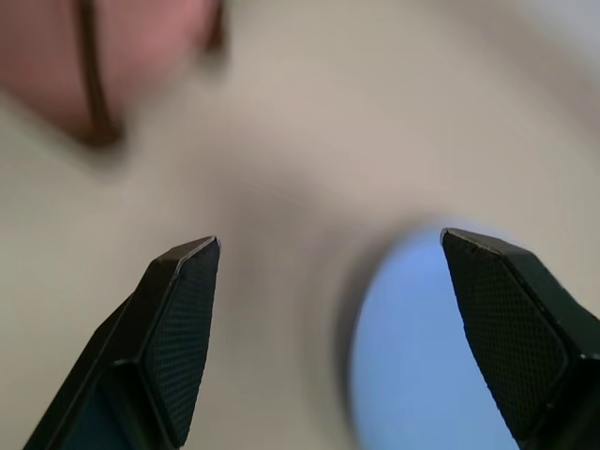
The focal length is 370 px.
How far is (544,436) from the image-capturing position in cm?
6.4

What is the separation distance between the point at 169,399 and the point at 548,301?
2.71 inches

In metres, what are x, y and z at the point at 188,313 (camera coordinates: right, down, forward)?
(-0.022, 0.018, 0.076)

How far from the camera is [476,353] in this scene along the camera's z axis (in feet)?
0.274

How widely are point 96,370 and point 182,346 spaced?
1.7 cm

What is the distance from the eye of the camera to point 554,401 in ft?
0.200

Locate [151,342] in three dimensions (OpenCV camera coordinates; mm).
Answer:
(-24, 19, 61)

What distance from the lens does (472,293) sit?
0.282 feet

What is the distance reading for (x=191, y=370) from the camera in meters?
0.076

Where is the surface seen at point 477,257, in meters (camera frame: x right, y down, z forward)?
(0.041, 0.007, 0.084)

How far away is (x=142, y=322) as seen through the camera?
6.3cm

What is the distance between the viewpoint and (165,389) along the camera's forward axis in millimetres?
64

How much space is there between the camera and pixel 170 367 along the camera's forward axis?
0.067 meters

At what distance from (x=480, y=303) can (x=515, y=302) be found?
0.50 inches

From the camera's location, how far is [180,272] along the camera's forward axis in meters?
0.073
